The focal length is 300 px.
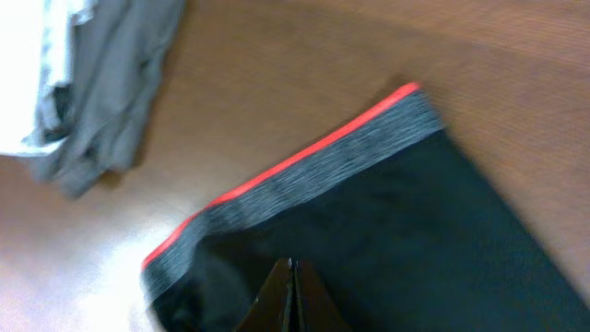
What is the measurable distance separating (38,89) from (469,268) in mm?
451

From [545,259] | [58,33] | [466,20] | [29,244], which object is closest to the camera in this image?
[545,259]

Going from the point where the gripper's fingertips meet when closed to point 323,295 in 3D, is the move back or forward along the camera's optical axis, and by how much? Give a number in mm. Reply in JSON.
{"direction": "back", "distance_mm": 27}

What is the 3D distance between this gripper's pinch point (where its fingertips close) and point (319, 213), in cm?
19.1

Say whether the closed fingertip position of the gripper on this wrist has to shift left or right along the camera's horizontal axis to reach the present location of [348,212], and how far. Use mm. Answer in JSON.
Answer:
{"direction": "right", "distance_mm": 52}

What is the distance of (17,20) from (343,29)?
1.091ft

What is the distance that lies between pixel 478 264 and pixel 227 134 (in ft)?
0.86

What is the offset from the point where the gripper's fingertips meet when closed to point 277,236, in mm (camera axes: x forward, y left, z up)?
(203, 14, -36)

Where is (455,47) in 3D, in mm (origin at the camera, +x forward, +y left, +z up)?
(248, -137, 98)

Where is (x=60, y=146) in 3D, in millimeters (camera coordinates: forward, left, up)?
(354, 277, 22)

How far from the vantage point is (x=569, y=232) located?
8.61 inches

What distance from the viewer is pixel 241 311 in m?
0.30

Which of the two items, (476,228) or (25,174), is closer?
(476,228)

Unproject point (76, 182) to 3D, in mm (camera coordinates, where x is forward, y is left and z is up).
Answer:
(352, 257, -21)

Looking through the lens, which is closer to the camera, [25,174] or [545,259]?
[545,259]

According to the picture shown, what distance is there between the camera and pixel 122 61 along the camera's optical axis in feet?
1.08

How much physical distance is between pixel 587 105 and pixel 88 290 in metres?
0.56

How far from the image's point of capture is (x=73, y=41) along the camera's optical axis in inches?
13.17

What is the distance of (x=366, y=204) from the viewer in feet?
0.88

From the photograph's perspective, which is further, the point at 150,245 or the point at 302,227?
the point at 150,245

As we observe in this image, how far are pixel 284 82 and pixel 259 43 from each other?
0.05 meters

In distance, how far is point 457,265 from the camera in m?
0.24

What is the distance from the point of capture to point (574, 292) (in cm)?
21.6

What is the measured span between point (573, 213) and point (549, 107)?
0.08 meters

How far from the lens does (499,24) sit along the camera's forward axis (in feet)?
0.78

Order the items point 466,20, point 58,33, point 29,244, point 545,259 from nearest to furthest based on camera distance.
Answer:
1. point 545,259
2. point 466,20
3. point 58,33
4. point 29,244

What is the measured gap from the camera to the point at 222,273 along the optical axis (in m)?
0.31
